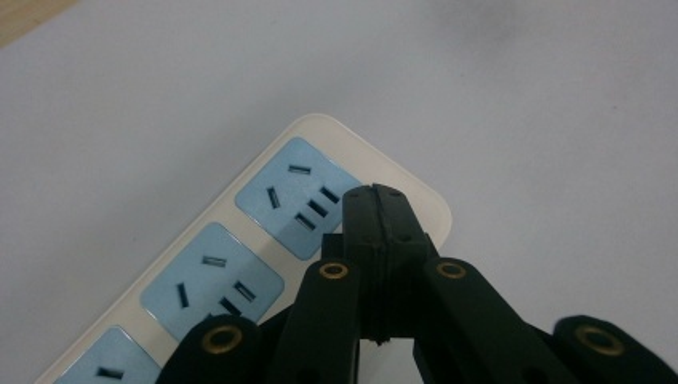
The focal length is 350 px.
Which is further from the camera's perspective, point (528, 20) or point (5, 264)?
point (528, 20)

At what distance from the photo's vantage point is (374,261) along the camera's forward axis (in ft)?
0.255

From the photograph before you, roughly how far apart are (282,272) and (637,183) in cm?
16.4

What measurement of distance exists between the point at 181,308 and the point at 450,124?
0.136m

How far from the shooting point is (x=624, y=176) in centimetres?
15.8

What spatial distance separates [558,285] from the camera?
0.464ft

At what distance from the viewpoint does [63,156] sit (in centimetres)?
15.6

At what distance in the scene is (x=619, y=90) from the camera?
0.572ft

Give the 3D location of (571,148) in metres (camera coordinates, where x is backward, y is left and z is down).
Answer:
(-0.163, -0.110, -0.021)

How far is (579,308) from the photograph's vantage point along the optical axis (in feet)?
0.455

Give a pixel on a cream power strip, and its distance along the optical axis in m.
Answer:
(363, 157), 0.127 m

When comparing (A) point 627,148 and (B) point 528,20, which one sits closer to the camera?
(A) point 627,148

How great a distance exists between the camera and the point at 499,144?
16.2cm

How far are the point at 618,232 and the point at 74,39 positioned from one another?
276mm

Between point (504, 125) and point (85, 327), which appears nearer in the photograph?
point (85, 327)

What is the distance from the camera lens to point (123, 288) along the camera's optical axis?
137mm

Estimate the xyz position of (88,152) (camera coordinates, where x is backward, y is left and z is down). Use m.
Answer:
(-0.156, 0.114, -0.018)
